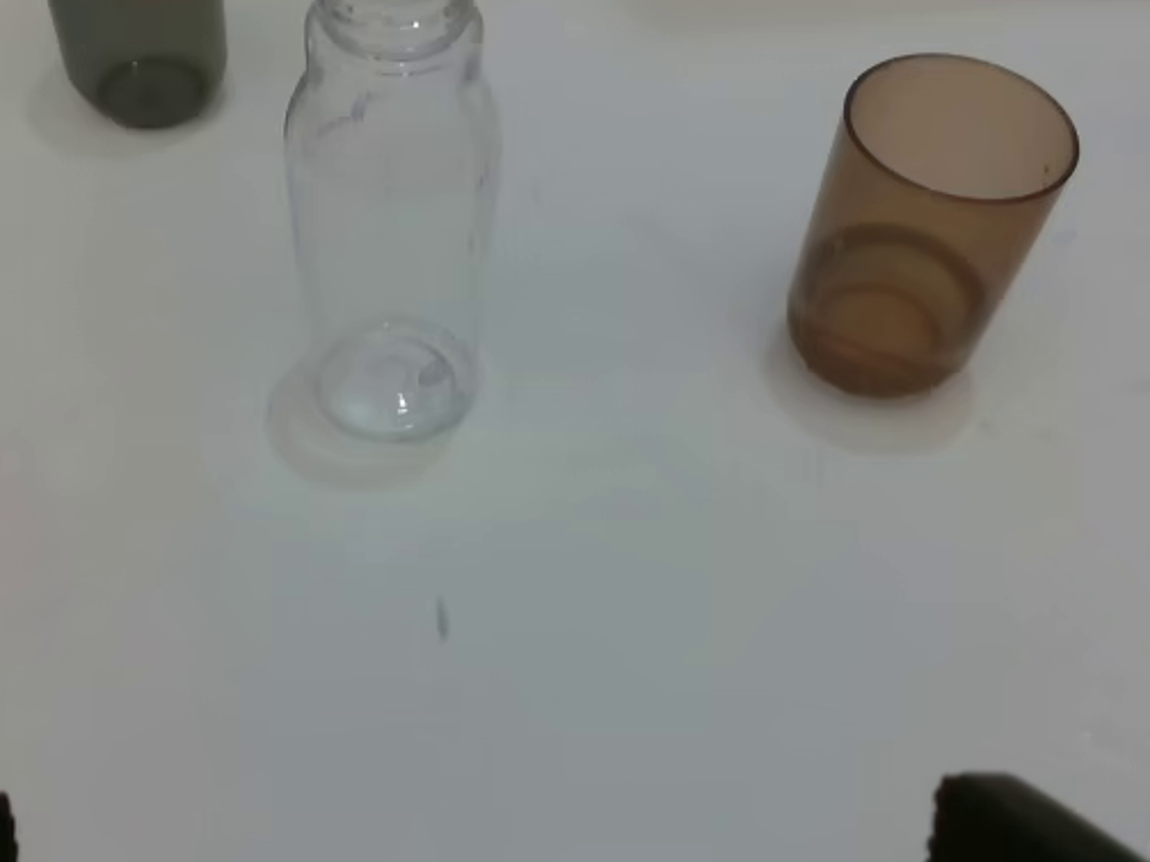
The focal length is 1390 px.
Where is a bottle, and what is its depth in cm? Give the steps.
Pixel: (389, 117)
Endpoints: (289, 187), (494, 187)
Size in pixels = 494 - 289 = 205 px
Actual size ~ 5.6 cm
Distance = focal length * actual size / size in pixels = 1390 * 5.6 / 205 = 38.0 cm
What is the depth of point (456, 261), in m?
0.394
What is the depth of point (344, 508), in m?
0.417
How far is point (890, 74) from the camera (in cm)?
41.8
